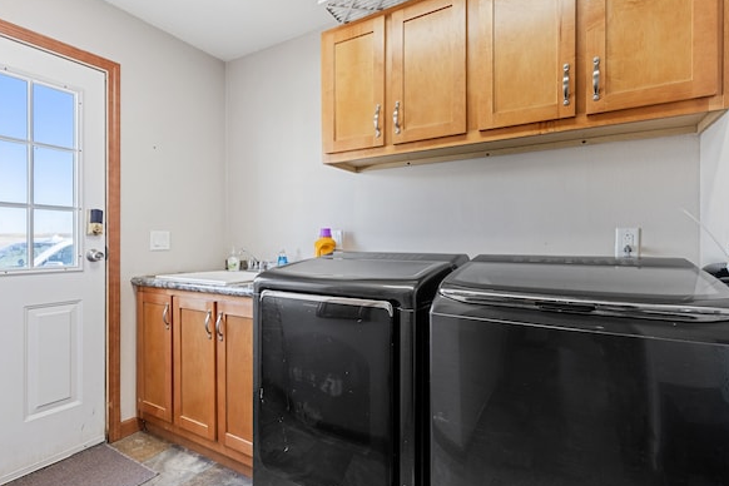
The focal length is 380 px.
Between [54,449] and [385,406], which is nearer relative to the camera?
[385,406]

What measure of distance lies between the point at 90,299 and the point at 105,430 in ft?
2.44

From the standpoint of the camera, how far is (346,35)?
184cm

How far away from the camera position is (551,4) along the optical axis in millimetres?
1355

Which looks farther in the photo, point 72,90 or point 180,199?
point 180,199

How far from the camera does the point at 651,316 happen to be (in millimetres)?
823

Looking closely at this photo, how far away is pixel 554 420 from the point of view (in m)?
0.89

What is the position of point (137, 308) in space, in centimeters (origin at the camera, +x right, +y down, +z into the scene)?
(-137, 40, 225)

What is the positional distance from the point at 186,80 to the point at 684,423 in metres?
2.94

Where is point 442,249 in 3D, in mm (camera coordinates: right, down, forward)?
(397, 36, 1912)

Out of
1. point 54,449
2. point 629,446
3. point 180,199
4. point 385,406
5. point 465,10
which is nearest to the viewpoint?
point 629,446

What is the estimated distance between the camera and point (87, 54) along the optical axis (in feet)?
6.67

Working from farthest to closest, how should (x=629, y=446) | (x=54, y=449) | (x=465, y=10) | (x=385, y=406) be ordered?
(x=54, y=449) → (x=465, y=10) → (x=385, y=406) → (x=629, y=446)

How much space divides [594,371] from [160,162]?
2498mm

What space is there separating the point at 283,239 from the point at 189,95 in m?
1.16

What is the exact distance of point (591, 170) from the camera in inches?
62.8

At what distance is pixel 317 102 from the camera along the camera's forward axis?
7.68ft

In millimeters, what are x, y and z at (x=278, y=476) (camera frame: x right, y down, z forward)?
(-311, 846, 1348)

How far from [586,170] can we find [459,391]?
3.79ft

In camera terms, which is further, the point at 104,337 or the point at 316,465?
the point at 104,337

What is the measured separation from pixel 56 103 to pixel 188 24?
0.87 m

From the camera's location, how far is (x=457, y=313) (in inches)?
39.9

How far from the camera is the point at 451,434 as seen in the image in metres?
1.01
